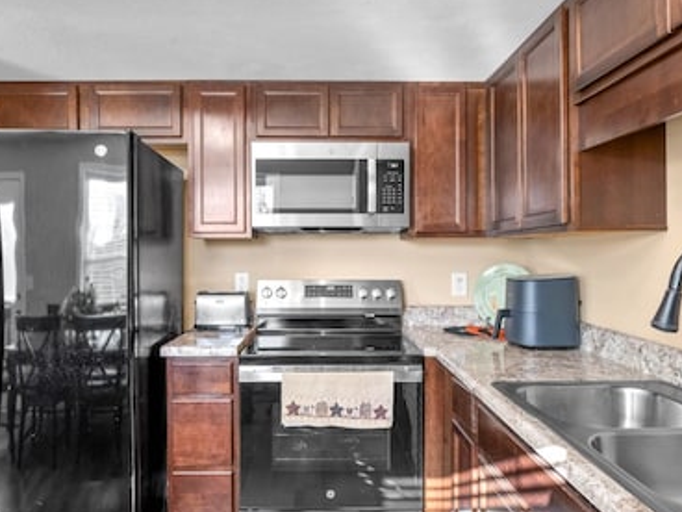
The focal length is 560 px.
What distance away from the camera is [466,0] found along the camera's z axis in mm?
1784

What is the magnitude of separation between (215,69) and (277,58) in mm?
320

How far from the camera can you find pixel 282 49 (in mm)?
2216

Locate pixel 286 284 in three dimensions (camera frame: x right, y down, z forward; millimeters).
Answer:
(-287, 146, 2882)

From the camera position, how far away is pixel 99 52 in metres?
2.22

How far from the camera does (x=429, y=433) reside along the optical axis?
2298 mm

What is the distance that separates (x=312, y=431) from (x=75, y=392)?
90 centimetres

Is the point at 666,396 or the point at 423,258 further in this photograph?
the point at 423,258

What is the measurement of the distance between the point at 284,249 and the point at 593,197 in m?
1.64

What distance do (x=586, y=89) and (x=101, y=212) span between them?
5.48 feet

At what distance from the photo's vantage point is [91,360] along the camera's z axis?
1989mm

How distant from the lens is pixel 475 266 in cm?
301

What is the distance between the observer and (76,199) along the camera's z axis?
1.95 metres

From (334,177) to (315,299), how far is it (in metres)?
0.66

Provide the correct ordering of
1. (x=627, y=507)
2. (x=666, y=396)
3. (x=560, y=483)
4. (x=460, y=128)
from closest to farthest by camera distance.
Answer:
(x=627, y=507) → (x=560, y=483) → (x=666, y=396) → (x=460, y=128)

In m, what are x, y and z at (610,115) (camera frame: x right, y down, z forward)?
(0.76, -0.40, 1.58)

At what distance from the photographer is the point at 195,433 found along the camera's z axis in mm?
2339

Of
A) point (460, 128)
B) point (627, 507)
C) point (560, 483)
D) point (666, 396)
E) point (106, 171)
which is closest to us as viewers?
point (627, 507)

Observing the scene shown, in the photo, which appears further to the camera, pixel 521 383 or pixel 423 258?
pixel 423 258

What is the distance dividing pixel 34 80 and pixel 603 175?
2.49 meters

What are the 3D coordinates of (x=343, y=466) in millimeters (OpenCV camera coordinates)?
(8, 843, 2267)

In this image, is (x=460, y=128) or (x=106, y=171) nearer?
(x=106, y=171)

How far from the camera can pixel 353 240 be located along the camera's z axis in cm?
300
